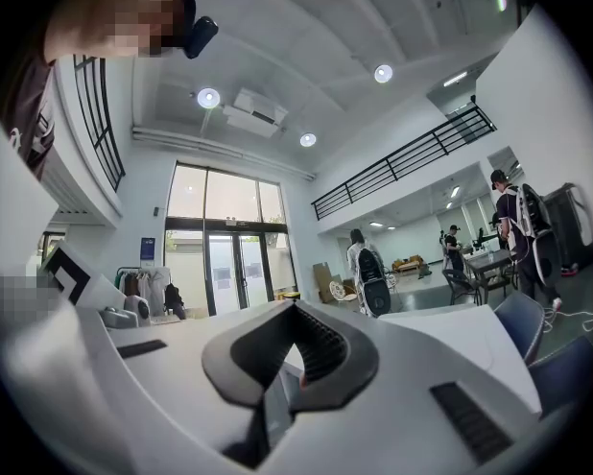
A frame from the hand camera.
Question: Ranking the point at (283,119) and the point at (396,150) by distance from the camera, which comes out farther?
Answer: The point at (283,119).

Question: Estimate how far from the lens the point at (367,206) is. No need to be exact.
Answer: 4.1 m.

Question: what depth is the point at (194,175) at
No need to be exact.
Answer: 3.5 m.

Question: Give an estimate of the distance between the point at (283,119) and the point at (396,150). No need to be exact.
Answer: 3.7 m.

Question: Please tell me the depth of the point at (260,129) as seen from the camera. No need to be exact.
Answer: 3.7 m.

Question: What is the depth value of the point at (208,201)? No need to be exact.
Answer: 3.6 m.

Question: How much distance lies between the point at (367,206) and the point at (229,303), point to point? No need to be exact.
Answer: 4.7 m.

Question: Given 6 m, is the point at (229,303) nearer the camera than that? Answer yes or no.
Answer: Yes.

